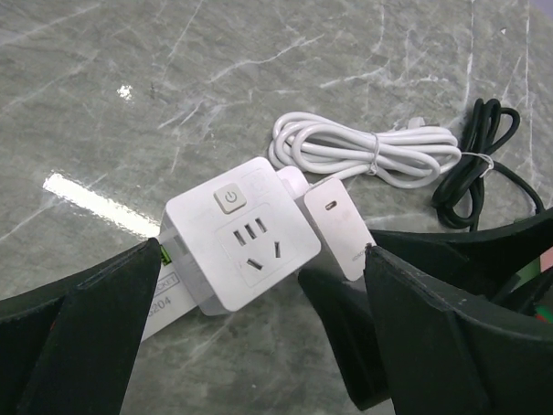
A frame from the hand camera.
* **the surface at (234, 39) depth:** 298 millimetres
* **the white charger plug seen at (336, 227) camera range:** 196 millimetres
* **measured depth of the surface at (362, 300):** 175 millimetres
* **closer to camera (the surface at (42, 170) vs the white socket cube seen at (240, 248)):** the white socket cube seen at (240, 248)
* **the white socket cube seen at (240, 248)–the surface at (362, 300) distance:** 65 millimetres
